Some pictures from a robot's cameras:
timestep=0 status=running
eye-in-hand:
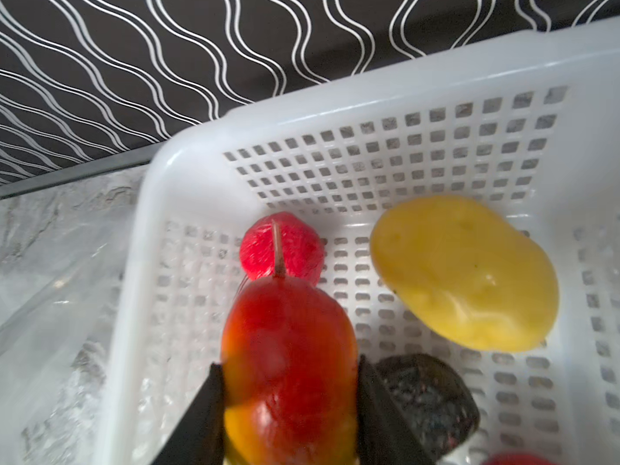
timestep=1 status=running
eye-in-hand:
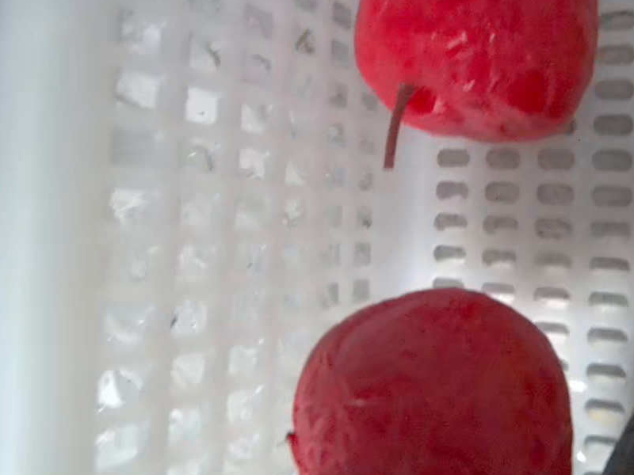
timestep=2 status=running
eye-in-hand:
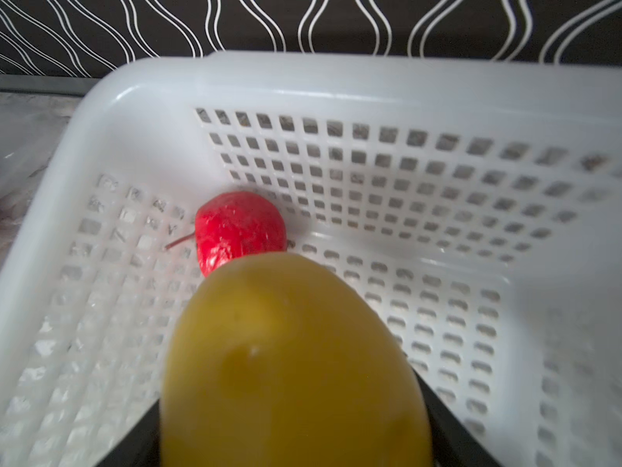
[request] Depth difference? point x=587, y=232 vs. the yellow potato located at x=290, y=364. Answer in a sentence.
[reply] The camera's distance to point x=587, y=232 is greater than its distance to the yellow potato located at x=290, y=364 by 51 mm.
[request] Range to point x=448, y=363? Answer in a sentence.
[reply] Point x=448, y=363 has a depth from the camera of 157 mm.
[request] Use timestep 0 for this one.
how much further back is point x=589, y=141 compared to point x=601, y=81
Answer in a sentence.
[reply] The camera's distance to point x=589, y=141 is greater than its distance to point x=601, y=81 by 22 mm.
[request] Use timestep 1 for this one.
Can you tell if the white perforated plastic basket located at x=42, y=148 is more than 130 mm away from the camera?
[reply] no
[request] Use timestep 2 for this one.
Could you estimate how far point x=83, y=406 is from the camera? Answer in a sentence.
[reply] Judging by eye, point x=83, y=406 is 127 mm from the camera.
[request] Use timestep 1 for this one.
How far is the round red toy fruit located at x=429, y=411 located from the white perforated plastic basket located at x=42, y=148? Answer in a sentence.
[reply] The Euclidean distance from the round red toy fruit located at x=429, y=411 to the white perforated plastic basket located at x=42, y=148 measures 75 mm.
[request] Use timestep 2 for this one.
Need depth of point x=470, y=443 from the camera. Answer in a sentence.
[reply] Judging by eye, point x=470, y=443 is 74 mm from the camera.
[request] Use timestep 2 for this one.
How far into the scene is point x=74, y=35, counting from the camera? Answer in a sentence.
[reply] The camera sees point x=74, y=35 at a depth of 246 mm.
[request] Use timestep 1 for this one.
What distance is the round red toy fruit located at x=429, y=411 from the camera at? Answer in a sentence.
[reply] The round red toy fruit located at x=429, y=411 sits 77 mm from the camera.
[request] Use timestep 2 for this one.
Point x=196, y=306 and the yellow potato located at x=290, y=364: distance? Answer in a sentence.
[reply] The distance separating point x=196, y=306 and the yellow potato located at x=290, y=364 is roughly 32 mm.
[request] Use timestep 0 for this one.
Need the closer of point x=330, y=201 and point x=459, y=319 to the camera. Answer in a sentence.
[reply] Of point x=330, y=201 and point x=459, y=319, nearest the camera position is point x=459, y=319.
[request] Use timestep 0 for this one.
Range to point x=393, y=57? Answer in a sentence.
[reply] The z-distance from the camera to point x=393, y=57 is 248 mm.
